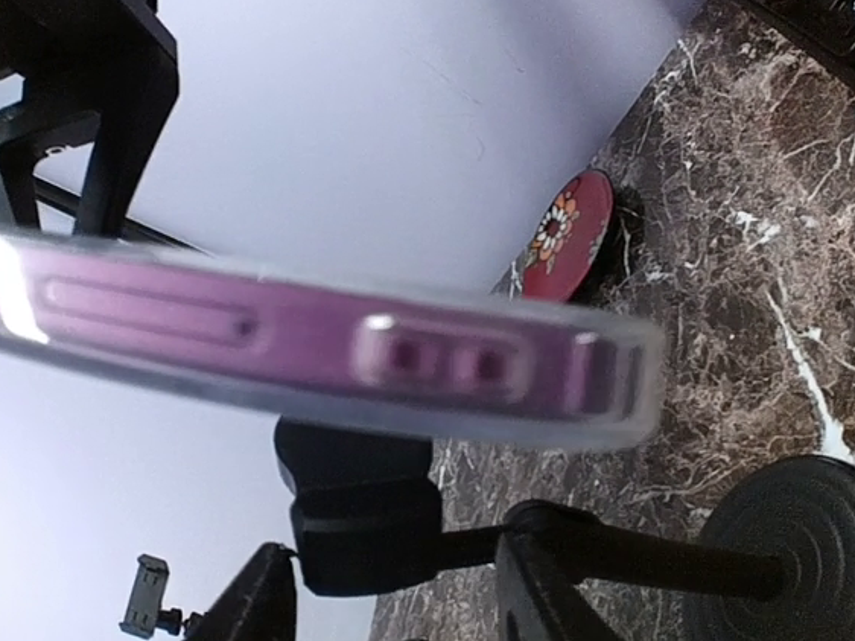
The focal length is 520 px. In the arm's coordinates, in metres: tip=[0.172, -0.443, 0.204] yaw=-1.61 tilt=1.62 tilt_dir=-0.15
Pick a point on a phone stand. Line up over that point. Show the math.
Phone stand: at (784, 568)
Where the gripper would land: (848, 624)
Gap right in the picture ≈ -0.001 m
Gap up in the picture ≈ 0.036 m
Picture right, in the arm's axes = (cos(yaw), sin(yaw)) = (cos(-1.61), sin(-1.61)) = (-0.039, -0.999)
Picture up, in the arm's axes = (-sin(yaw), cos(yaw)) = (0.999, -0.039)
Move = gap right × picture right + gap up × picture up = -0.001 × (-0.039, -0.999) + 0.036 × (0.999, -0.039) = (0.036, 0.000) m
Goal = tip + move = (0.172, -0.443) + (0.036, 0.000) = (0.208, -0.443) m
Distance to move = √(0.036² + 0.000²) = 0.036 m
Lined up already (within 0.02 m)? 0.036 ≥ 0.02, so no
